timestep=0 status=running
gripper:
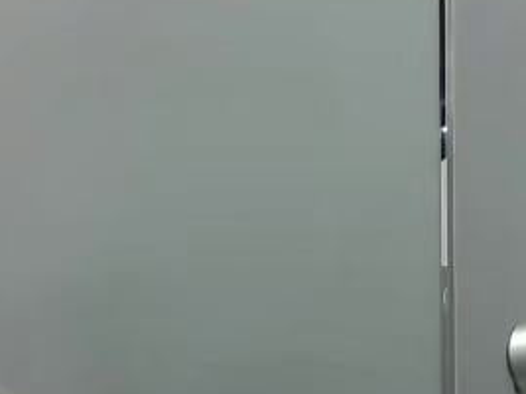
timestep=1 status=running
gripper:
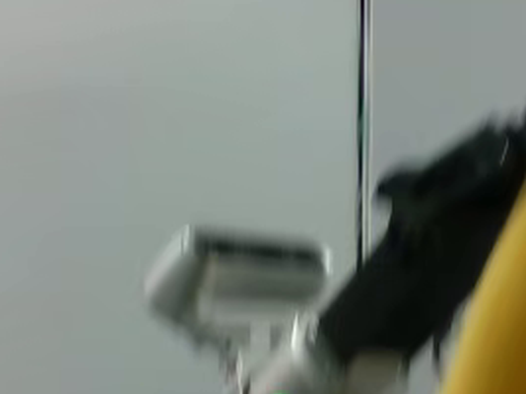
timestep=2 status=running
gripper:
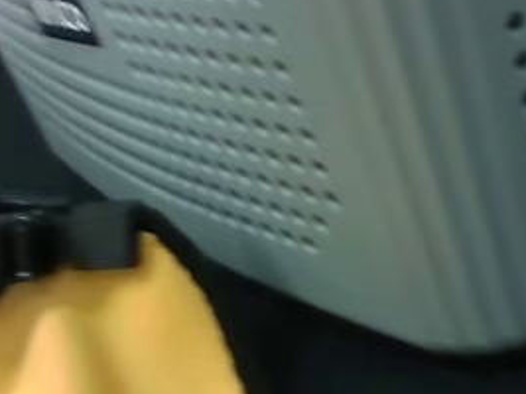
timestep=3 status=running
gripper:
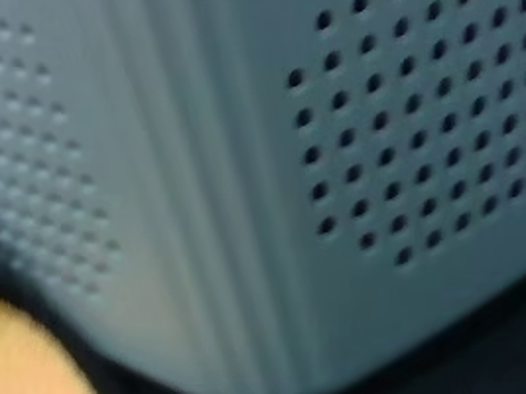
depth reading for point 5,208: 34.9 cm.
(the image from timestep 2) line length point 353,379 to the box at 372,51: 10.8 cm.
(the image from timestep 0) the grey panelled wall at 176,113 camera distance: 83.0 cm.
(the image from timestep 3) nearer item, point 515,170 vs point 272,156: Point 272,156.
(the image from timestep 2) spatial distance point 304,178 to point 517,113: 6.4 cm.
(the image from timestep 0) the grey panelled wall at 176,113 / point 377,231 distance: 16.0 cm.
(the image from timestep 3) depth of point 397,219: 30.7 cm.
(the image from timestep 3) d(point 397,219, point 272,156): 4.6 cm.
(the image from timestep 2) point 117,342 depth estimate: 35.1 cm.
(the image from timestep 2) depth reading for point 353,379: 34.0 cm.
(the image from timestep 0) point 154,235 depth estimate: 82.8 cm.
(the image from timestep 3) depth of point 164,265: 29.9 cm.
